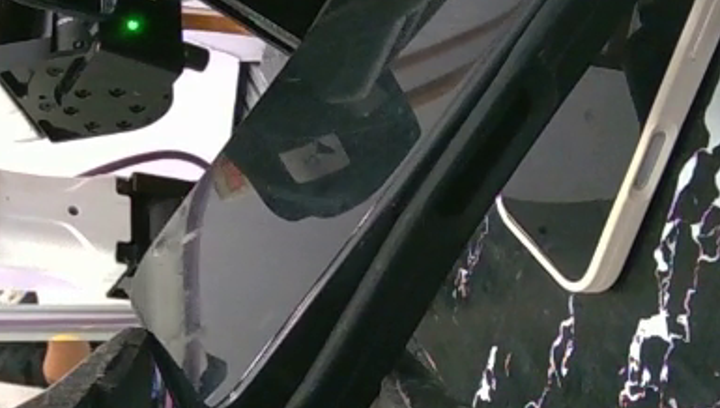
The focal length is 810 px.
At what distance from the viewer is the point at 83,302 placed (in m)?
0.768

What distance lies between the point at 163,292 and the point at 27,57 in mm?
185

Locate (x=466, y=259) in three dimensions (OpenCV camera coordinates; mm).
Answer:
(48, 26, 379)

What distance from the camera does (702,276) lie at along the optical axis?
24.2 cm

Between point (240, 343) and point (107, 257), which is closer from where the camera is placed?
point (240, 343)

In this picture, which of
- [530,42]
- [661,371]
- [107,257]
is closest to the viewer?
[530,42]

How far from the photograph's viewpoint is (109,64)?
30.3 cm

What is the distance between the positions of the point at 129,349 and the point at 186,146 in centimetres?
72.9

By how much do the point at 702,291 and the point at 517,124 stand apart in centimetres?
14.4

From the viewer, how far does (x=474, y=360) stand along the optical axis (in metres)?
0.365

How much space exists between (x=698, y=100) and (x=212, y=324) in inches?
6.73

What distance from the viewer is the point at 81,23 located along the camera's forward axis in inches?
11.76

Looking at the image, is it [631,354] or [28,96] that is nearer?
[631,354]

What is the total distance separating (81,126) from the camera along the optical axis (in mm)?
336

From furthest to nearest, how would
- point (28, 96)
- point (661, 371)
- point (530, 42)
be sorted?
point (28, 96) → point (661, 371) → point (530, 42)

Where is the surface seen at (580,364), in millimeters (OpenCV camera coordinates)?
(78, 57, 293)

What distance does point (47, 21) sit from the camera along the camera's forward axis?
310 millimetres

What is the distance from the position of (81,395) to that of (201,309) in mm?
47

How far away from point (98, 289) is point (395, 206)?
1.417 feet

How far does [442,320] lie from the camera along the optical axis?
0.396m

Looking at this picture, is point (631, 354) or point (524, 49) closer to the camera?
point (524, 49)

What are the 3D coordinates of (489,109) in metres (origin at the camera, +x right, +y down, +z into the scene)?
(0.019, -0.014, 0.123)

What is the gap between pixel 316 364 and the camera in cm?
12.8
